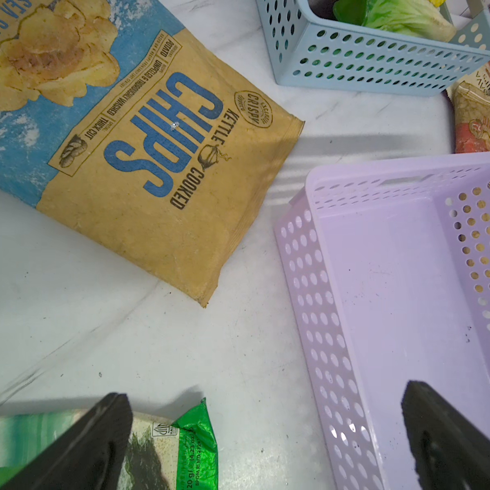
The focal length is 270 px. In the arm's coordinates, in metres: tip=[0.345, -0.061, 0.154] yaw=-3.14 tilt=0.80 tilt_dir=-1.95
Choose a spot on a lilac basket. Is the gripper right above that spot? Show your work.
Lilac basket: pixel (421, 291)
Where the gripper would land: (188, 358)
Error right in the picture: about 0.249 m
Error up in the picture: about 0.058 m
Picture right, in the arm's axes = (cos(yaw), sin(yaw)) = (cos(-3.14), sin(-3.14)) = (-1.000, -0.002)
Picture up, in the arm's axes = (-sin(yaw), cos(yaw)) = (0.002, -1.000)
Move = error right * picture right + error up * picture up = 0.249 * (-1.000, -0.002) + 0.058 * (0.002, -1.000) = (-0.249, -0.058) m
Target = tip + move = (0.345, -0.061) + (-0.249, -0.058) = (0.096, -0.119) m
Distance to move = sqrt((-0.249)^2 + (-0.058)^2) = 0.256 m
Lined up (within 0.02 m)? 0.256 >= 0.02, so no
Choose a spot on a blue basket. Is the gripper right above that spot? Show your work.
Blue basket: pixel (325, 53)
Where the gripper would land: (188, 358)
Error right in the picture: about 0.109 m
Error up in the picture: about 0.266 m
Picture right, in the arm's axes = (cos(yaw), sin(yaw)) = (cos(-3.14), sin(-3.14)) = (-1.000, -0.002)
Picture up, in the arm's axes = (-sin(yaw), cos(yaw)) = (0.002, -1.000)
Move = error right * picture right + error up * picture up = 0.109 * (-1.000, -0.002) + 0.266 * (0.002, -1.000) = (-0.108, -0.266) m
Target = tip + move = (0.345, -0.061) + (-0.108, -0.266) = (0.237, -0.327) m
Distance to move = sqrt((-0.108)^2 + (-0.266)^2) = 0.287 m
Lined up (within 0.02 m)? 0.287 >= 0.02, so no
